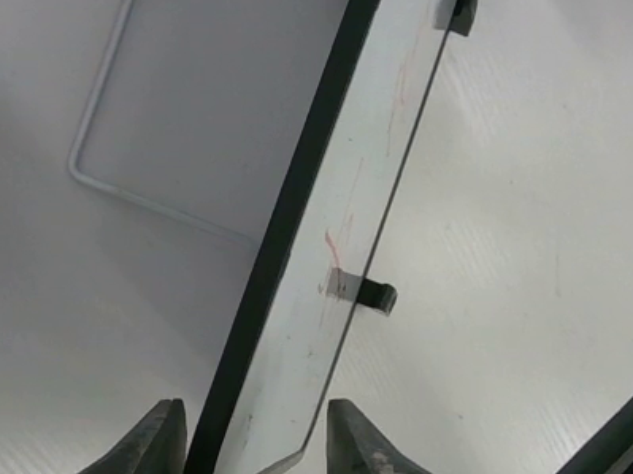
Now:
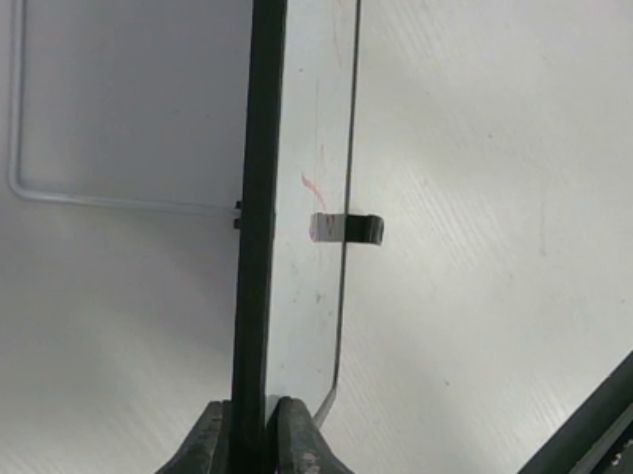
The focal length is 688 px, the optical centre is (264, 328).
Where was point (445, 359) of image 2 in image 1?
[460, 393]
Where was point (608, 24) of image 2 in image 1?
[629, 73]
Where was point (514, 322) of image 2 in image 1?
[528, 359]
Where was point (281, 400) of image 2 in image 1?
moved
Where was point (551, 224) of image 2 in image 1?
[566, 265]
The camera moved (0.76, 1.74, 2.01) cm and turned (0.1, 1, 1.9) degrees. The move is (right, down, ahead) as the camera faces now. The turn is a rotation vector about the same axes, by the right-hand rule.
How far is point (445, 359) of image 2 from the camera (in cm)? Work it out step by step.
Same point in image 1: (460, 393)
Lens distortion: small
With the camera's turn undone = (460, 393) rotated by (-0.1, -1, -1.9) degrees = (449, 388)
Shift in y = 388 - 359 = 29 px
Pixels from centre = 388 - 328 = 60 px
Depth = (focal length * move down - pixels from centre * move ahead) / shift = (688 * 1.74 - 60 * 2.01) / 29 = (1197.12 - 120.6) / 29 = 1076.52 / 29 = 37.1 cm
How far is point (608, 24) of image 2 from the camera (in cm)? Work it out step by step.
Same point in image 1: (629, 73)
Lens distortion: small
With the camera's turn undone = (629, 73) rotated by (-0.1, -1, -1.9) degrees = (605, 65)
Shift in y = 65 - 24 = 41 px
Pixels from centre = 65 - 328 = -263 px
Depth = (focal length * move down - pixels from centre * move ahead) / shift = (688 * 1.74 - (-263) * 2.01) / 41 = (1197.12 - (-528.63)) / 41 = 1725.75 / 41 = 42.1 cm
